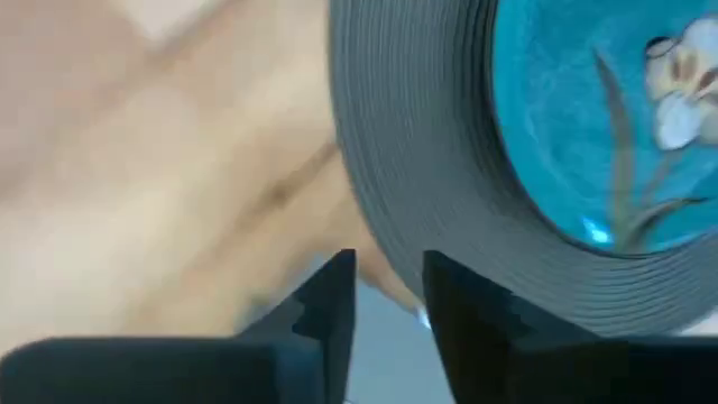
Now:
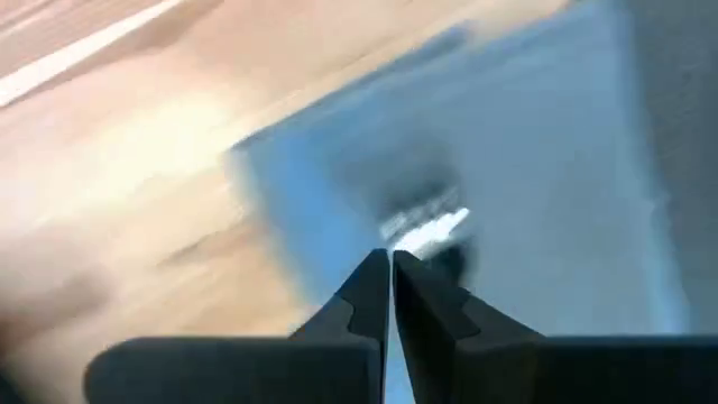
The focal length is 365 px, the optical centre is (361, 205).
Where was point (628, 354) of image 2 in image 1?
on the gripper
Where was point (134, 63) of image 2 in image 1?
out of view
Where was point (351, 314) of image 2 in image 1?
on the gripper
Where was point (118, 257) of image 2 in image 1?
out of view
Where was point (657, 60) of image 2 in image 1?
[384, 110]
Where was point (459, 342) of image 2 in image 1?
on the gripper
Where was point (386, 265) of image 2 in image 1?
on the gripper
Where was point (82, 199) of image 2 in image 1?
out of view
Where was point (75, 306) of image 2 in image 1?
out of view
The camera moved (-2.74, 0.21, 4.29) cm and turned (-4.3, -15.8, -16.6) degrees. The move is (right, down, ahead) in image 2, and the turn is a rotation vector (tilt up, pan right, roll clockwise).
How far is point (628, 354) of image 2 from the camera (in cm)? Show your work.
Match in image 1: it moves with the camera, so can't triangulate
Depth by eye ~ 3.5 cm
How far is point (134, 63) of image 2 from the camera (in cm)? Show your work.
Match in image 1: out of view, so can't triangulate
Depth by eye ~ 13.5 cm
